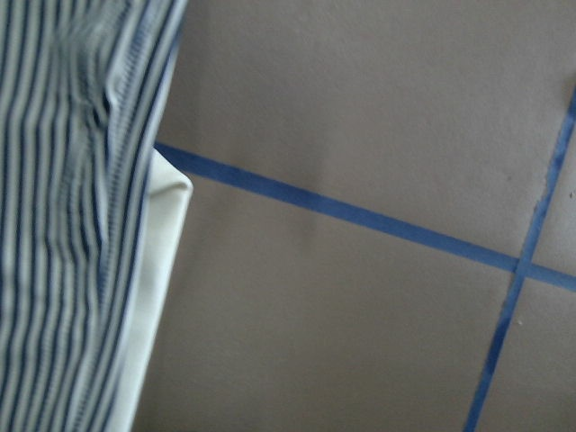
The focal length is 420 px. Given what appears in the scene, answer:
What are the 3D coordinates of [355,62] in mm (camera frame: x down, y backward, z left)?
(-84, -230, -36)

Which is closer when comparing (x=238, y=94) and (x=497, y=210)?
(x=238, y=94)

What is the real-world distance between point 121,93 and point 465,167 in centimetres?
20.3

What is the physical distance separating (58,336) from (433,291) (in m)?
0.213

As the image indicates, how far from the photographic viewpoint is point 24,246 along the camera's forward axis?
184 millimetres

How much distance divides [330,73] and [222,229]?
103 millimetres

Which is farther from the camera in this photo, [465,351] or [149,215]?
[465,351]

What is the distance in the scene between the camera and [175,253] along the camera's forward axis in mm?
213

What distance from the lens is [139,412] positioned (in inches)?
8.64

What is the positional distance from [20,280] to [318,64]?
17.8 cm

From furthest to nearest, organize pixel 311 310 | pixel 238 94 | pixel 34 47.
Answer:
pixel 311 310, pixel 238 94, pixel 34 47

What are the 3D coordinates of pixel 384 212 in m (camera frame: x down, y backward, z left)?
(-0.001, -0.248, -0.057)

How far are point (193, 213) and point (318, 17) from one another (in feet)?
0.402

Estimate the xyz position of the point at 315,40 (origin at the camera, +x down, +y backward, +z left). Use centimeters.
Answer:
(-9.2, -22.1, -1.4)

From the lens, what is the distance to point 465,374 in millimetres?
284

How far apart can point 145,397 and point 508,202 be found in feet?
0.825

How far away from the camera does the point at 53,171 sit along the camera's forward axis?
0.602 ft

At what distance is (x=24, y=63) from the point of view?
0.571 feet

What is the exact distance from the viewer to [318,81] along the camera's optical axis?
225 millimetres

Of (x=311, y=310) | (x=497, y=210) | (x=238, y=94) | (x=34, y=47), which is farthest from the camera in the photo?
(x=497, y=210)

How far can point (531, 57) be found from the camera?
10.45 inches

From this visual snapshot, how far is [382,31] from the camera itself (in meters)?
0.233

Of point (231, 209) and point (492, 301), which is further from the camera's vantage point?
point (492, 301)
